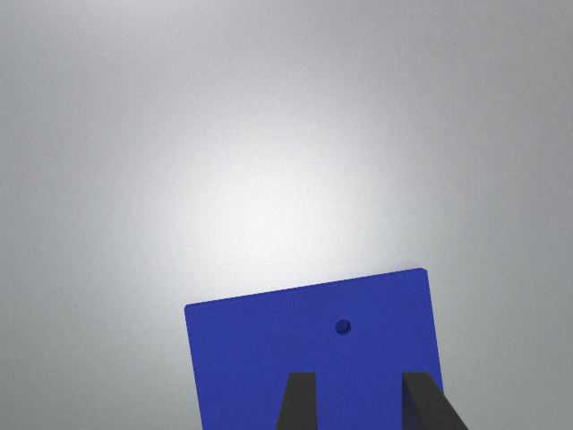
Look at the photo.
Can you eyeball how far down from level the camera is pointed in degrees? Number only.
86
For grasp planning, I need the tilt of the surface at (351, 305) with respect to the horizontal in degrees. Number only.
0
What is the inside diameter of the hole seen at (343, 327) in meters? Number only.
0.006
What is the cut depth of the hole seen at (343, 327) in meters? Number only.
0.007
